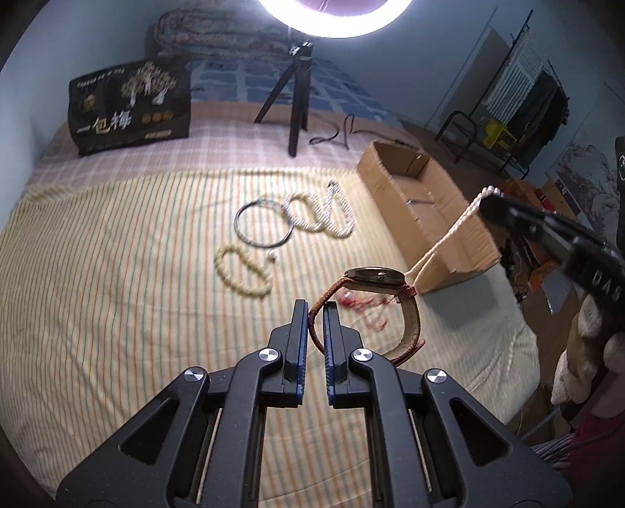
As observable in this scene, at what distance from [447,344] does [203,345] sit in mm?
290

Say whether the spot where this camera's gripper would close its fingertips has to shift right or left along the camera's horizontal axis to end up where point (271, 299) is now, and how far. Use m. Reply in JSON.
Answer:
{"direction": "left", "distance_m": 0.042}

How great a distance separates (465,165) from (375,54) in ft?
3.887

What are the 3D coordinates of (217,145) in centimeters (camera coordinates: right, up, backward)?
(-16.0, 17.0, -35.5)

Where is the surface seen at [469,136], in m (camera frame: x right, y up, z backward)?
(1.243, 0.881, -1.479)

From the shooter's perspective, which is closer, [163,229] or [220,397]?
[220,397]

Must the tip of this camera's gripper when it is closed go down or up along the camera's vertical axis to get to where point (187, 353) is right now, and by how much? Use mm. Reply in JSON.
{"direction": "down", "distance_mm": 62}

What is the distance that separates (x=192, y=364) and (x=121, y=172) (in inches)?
11.59

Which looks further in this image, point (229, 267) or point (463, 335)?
point (463, 335)

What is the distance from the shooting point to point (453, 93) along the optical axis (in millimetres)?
1575

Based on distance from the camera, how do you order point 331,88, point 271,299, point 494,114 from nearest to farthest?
1. point 271,299
2. point 331,88
3. point 494,114

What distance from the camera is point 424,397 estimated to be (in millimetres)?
60

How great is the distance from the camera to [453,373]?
240 mm

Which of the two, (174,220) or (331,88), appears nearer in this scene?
(174,220)

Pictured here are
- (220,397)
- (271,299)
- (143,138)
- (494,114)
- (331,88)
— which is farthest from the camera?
(494,114)

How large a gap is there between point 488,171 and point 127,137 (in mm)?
2776

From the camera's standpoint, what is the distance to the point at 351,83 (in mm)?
948

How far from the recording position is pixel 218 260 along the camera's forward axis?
24.1 cm

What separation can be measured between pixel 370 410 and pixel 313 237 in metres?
0.246

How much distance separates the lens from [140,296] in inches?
7.51

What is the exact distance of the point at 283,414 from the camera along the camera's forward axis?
0.176 metres

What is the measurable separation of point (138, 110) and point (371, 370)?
445 millimetres

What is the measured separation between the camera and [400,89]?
5.113 feet

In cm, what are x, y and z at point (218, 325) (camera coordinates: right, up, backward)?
(-8.9, -7.4, -20.5)

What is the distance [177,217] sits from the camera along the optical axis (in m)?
0.255

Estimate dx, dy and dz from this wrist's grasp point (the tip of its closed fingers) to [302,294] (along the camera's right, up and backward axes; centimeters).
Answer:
(-1.2, -1.5, -12.0)

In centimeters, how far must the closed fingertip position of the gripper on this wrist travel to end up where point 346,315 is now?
13.2
